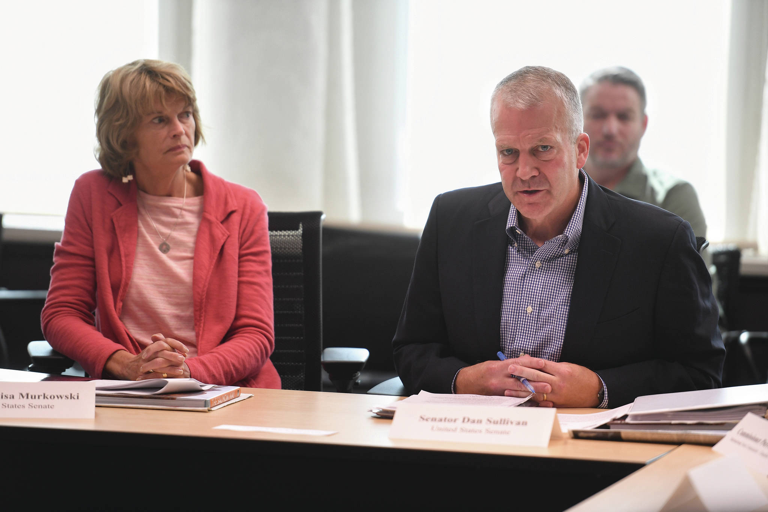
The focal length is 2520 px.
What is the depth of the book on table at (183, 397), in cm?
440.6
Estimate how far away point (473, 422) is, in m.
4.195
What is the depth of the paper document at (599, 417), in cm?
427.8
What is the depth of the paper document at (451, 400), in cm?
432.6
